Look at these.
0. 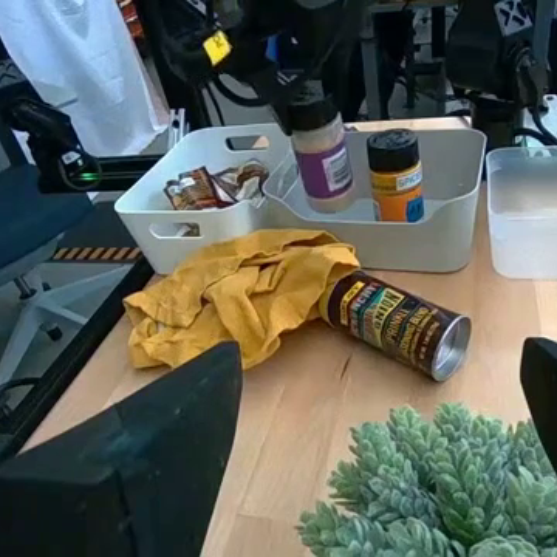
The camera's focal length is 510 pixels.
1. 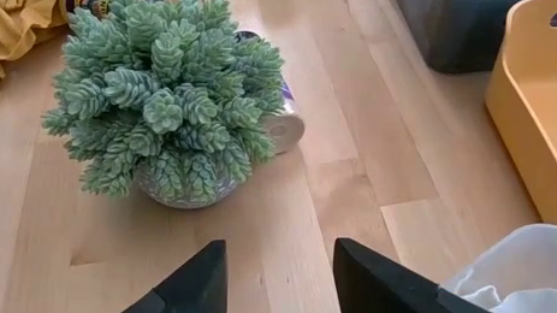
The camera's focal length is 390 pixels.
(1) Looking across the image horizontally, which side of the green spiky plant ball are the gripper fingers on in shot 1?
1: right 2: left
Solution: 1
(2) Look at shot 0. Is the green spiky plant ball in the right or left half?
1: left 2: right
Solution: 2
